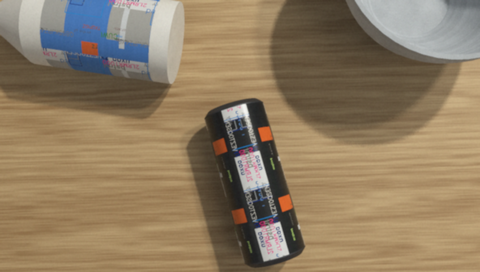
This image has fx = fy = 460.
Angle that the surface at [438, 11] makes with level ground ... 0°
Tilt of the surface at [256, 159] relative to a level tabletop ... 13°
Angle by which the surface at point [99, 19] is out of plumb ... 89°
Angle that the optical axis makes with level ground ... 84°
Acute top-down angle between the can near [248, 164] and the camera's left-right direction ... 74°
